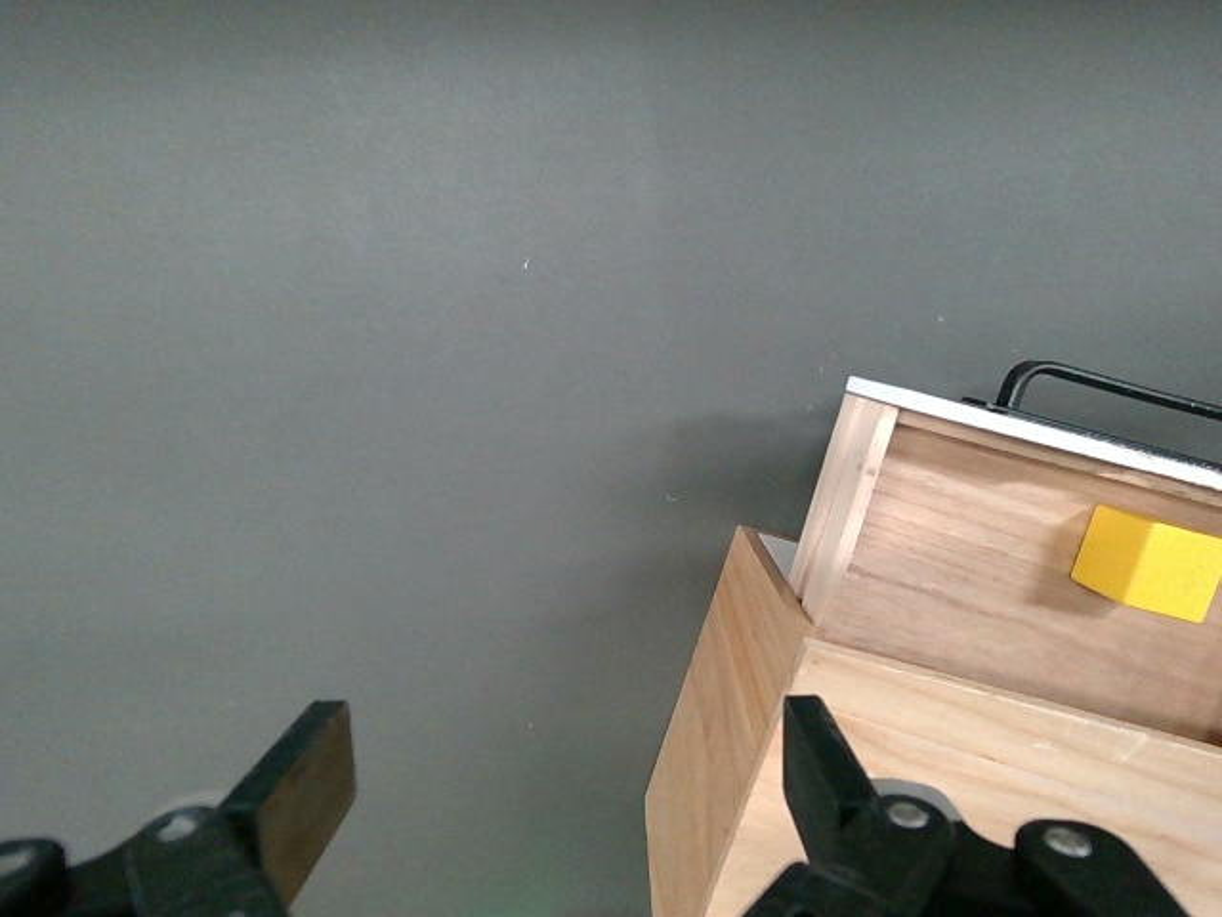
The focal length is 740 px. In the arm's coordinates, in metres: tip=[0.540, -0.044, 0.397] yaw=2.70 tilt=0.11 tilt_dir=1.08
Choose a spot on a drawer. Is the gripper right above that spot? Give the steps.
Drawer: pixel (955, 554)
Spot straight below the gripper: (605, 444)
Gap right in the image ≈ 0.215 m
Gap up in the image ≈ -0.052 m
Image right, in the arm's axes = (cos(yaw), sin(yaw)) = (cos(2.70), sin(2.70)) = (-0.904, 0.427)
Image up, in the arm's axes = (-sin(yaw), cos(yaw)) = (-0.427, -0.904)
Move = gap right × image right + gap up × image up = 0.215 × (-0.904, 0.427) + (-0.052) × (-0.427, -0.904) = (-0.172, 0.139) m
Target = tip + move = (0.540, -0.044) + (-0.172, 0.139) = (0.368, 0.095) m
Distance to move = √((-0.172)² + 0.139²) = 0.221 m
Lined up (within 0.02 m)? 0.221 ≥ 0.02, so no
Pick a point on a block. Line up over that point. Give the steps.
Block: pixel (1146, 562)
Spot straight below the gripper: (605, 444)
Gap right in the image ≈ 0.298 m
Gap up in the image ≈ -0.044 m
Image right, in the arm's axes = (cos(yaw), sin(yaw)) = (cos(2.70), sin(2.70)) = (-0.904, 0.427)
Image up, in the arm's axes = (-sin(yaw), cos(yaw)) = (-0.427, -0.904)
Move = gap right × image right + gap up × image up = 0.298 × (-0.904, 0.427) + (-0.044) × (-0.427, -0.904) = (-0.251, 0.167) m
Target = tip + move = (0.540, -0.044) + (-0.251, 0.167) = (0.289, 0.123) m
Distance to move = √((-0.251)² + 0.167²) = 0.301 m
Already lined up (within 0.02 m)? 0.301 ≥ 0.02, so no
